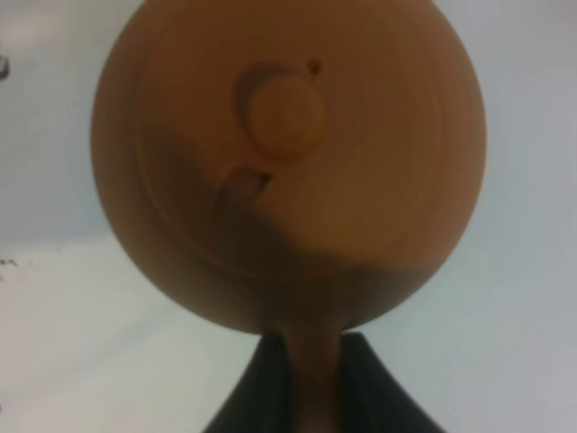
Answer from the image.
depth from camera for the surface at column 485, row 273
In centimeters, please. 27.4 centimeters or so.
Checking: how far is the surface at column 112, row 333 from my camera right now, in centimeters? Maybe 26.6 centimeters.
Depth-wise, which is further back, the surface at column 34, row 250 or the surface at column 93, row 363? The more distant is the surface at column 93, row 363.
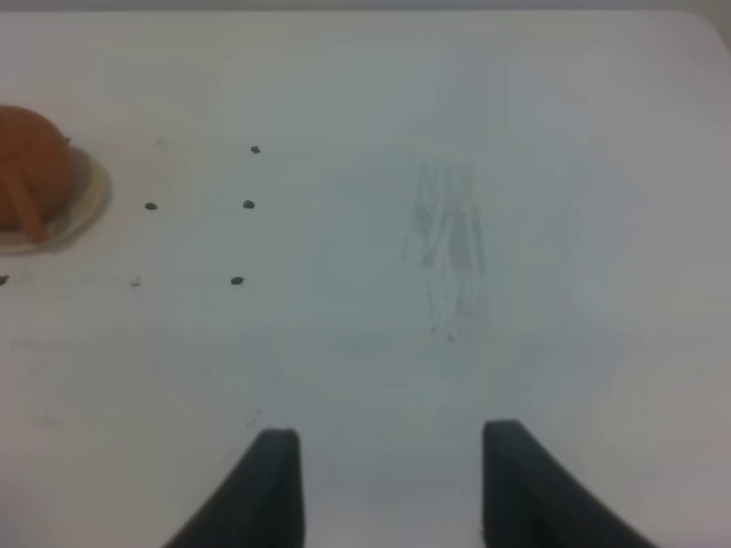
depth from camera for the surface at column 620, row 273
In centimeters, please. 48.4 centimeters or so.
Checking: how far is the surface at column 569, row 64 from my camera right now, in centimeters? Maybe 64.3 centimeters.
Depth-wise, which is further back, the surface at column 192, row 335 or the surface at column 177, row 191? The more distant is the surface at column 177, row 191.
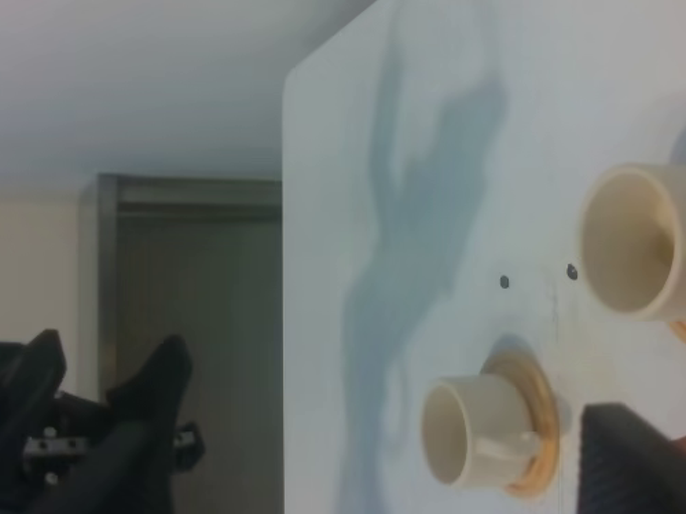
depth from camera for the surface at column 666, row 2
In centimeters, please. 32.5 centimeters or so.
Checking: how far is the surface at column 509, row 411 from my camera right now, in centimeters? Maybe 39.6 centimeters.
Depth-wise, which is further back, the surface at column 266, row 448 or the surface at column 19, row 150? The more distant is the surface at column 266, row 448.
